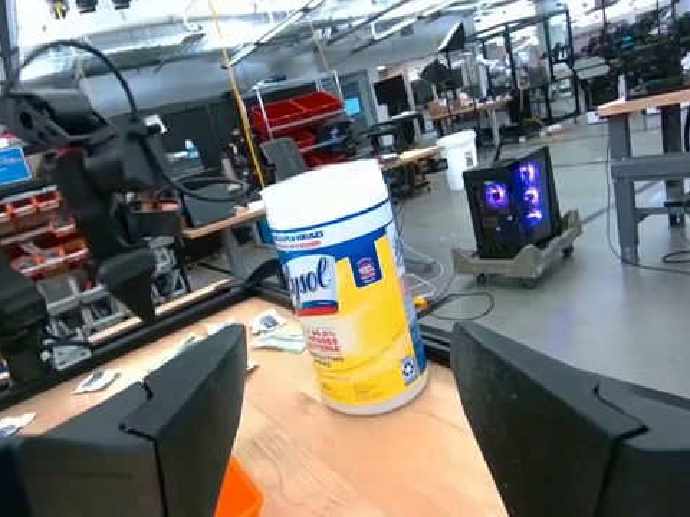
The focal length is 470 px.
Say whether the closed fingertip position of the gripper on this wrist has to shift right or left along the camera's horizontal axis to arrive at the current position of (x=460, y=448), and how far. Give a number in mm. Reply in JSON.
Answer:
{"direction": "right", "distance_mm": 87}

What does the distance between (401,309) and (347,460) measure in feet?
0.434

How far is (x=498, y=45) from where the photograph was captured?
16.460ft

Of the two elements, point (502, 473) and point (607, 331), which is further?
point (607, 331)

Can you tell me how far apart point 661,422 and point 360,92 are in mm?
5130

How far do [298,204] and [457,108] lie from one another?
4831mm

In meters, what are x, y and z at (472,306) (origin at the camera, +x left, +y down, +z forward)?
(-0.625, 0.240, 2.388)

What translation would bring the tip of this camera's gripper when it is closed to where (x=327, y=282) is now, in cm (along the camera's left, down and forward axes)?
(1.6, 0.0, 26.8)

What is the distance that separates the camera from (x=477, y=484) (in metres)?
0.326

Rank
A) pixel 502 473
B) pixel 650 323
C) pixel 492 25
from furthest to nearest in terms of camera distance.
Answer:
pixel 492 25 → pixel 650 323 → pixel 502 473

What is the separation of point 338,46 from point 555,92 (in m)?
2.336

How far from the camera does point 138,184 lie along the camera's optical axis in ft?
1.511

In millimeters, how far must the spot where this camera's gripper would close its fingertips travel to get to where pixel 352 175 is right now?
264

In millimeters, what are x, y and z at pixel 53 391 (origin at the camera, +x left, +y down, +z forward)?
(426, 195, 642)

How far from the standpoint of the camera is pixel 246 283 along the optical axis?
0.833 meters

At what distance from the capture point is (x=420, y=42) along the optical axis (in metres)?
5.360

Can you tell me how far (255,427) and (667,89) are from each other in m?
1.968

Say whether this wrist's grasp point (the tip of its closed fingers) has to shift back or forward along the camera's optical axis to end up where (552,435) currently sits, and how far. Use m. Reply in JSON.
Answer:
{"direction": "back", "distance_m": 0.037}

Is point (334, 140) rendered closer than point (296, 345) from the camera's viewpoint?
No

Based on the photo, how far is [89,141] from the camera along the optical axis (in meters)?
0.460

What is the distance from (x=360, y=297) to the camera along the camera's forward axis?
38.3 centimetres

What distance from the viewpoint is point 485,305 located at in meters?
2.376

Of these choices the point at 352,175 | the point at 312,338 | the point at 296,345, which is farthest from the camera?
the point at 296,345

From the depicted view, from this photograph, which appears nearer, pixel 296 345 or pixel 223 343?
pixel 223 343

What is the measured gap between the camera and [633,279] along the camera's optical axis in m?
2.257

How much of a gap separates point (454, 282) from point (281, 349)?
2.233 m

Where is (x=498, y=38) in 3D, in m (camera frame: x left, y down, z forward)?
(-1.580, -2.302, 5.004)
